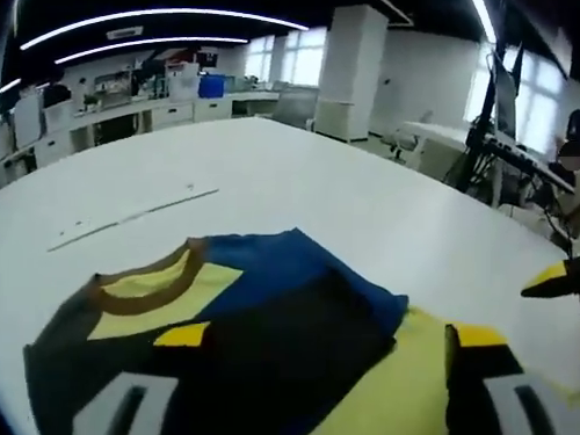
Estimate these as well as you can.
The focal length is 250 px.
Input: How far away does the thin pale strip at (132,217) sit from the point where this was shot? Report lengths in cm.
Output: Approximately 29.5 cm.
Input: Can you tell how much farther the camera is from the white table at (328,185) than from the garment at (282,335)? Report lengths in cm.
Output: It's 25.5 cm farther away.
Input: How far is the point at (436,133) away from the thin pale strip at (132,217)? Report lengths in cm.
Output: Roughly 202.7 cm.
Input: Depth reading at the brown collar at (142,283)? Report lengths in cm.
Output: It's 19.4 cm away.
Input: What's the distance to the point at (269,254) from the camera position? Report lengths in cm.
Output: Looks like 24.5 cm.
Input: Which is farther from the spot the photo was taken from, the point at (412,207) or the point at (491,307)?
Output: It's the point at (412,207).
